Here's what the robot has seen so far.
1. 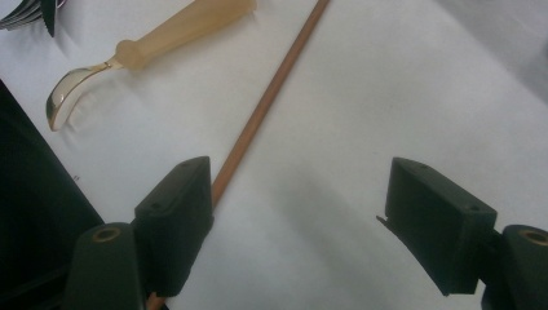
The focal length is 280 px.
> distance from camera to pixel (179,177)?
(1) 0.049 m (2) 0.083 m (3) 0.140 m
2
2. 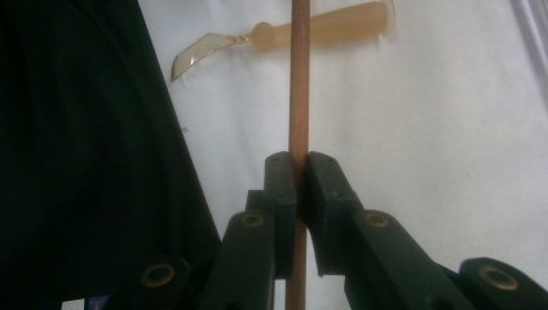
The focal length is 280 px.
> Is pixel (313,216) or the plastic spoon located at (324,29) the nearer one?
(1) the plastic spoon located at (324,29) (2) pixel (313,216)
2
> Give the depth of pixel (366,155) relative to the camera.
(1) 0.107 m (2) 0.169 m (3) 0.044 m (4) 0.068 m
2
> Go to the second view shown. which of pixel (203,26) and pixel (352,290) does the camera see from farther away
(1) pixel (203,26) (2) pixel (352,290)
1
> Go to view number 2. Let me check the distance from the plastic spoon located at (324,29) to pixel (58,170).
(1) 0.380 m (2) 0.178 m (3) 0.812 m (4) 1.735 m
2
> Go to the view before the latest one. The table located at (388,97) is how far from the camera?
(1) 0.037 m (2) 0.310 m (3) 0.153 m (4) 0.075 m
3
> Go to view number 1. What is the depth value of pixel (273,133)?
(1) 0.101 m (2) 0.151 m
2
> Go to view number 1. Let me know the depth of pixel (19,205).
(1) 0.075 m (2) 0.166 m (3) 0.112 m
2
